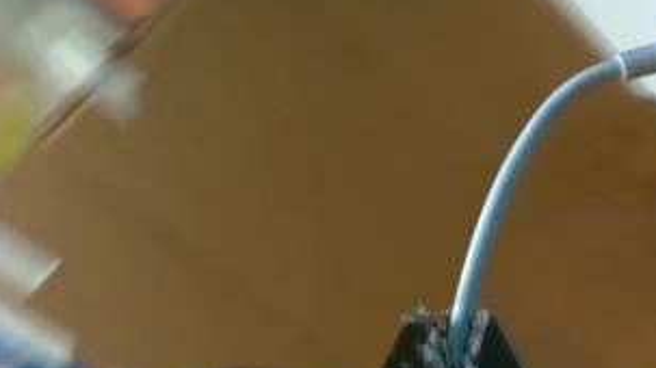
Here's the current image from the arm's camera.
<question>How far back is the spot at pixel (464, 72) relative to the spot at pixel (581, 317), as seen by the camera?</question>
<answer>147 mm.</answer>
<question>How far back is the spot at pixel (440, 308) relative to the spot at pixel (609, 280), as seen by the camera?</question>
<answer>239 mm.</answer>
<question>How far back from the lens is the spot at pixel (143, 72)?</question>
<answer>939 mm.</answer>
